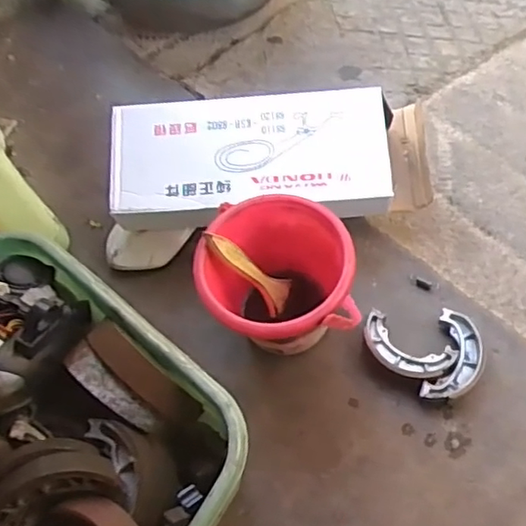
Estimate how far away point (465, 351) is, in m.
0.619
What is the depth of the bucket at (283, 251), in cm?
60.9
